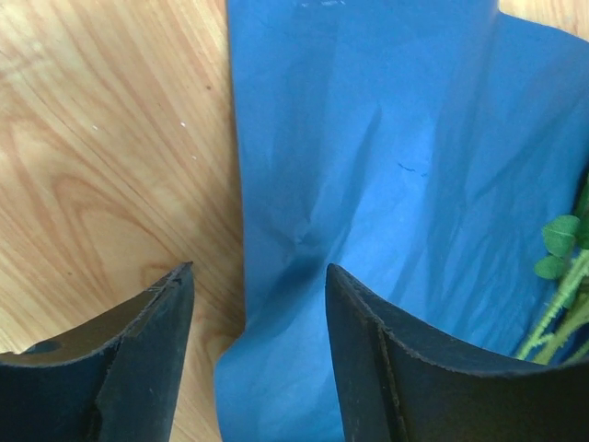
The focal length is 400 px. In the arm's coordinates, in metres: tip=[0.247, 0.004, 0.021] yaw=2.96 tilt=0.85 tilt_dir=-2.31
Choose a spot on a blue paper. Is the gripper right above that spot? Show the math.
Blue paper: at (425, 110)
Spot straight below the gripper: (244, 264)
Offset right in the picture ≈ 0.094 m
Offset up in the picture ≈ 0.064 m
Picture right, in the arm's axes = (cos(yaw), sin(yaw)) = (cos(2.96), sin(2.96)) = (-0.984, 0.181)
Picture up, in the arm's axes = (-sin(yaw), cos(yaw)) = (-0.181, -0.984)
Move = offset right * picture right + offset up * picture up = 0.094 * (-0.984, 0.181) + 0.064 * (-0.181, -0.984) = (-0.104, -0.046) m
Target = tip + move = (0.247, 0.004) + (-0.104, -0.046) = (0.143, -0.042) m
Distance to move = sqrt((-0.104)^2 + (-0.046)^2) = 0.114 m
Lined up (within 0.02 m)? 0.114 >= 0.02, so no
